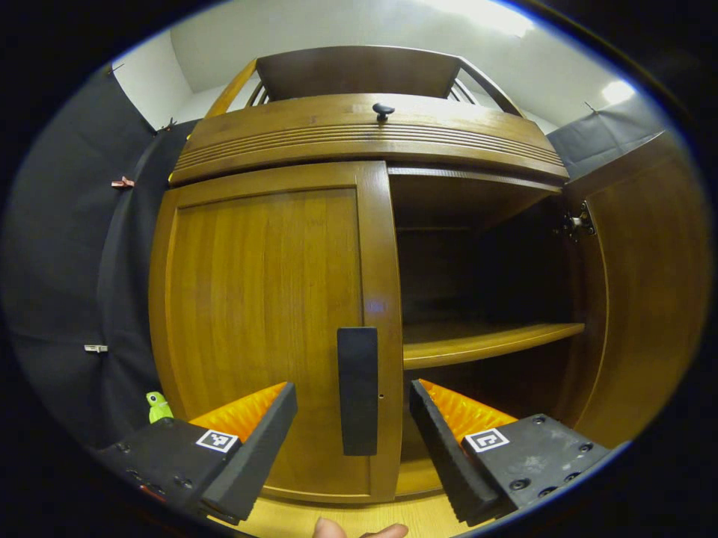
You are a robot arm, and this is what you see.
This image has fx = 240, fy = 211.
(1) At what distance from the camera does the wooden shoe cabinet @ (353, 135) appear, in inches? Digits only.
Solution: 9.4
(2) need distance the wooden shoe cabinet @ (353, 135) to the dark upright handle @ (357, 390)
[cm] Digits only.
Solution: 29.1
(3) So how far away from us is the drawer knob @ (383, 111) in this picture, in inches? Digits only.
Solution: 9.0
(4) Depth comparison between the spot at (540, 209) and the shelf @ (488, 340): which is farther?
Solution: spot at (540, 209)
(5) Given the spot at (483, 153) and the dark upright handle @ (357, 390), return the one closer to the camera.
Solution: dark upright handle @ (357, 390)
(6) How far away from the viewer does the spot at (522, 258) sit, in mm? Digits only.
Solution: 372
